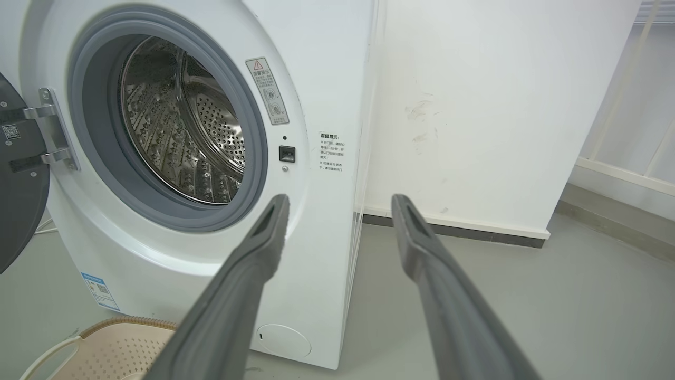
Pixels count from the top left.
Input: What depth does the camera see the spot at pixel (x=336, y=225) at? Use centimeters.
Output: 37.3 cm
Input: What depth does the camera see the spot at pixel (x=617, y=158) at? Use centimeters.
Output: 116.2 cm
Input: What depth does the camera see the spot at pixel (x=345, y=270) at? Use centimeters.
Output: 41.0 cm
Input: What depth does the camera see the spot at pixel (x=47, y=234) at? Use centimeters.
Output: 91.6 cm
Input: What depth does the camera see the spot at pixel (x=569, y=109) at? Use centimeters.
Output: 77.5 cm
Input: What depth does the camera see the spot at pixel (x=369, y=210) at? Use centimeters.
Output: 104.6 cm
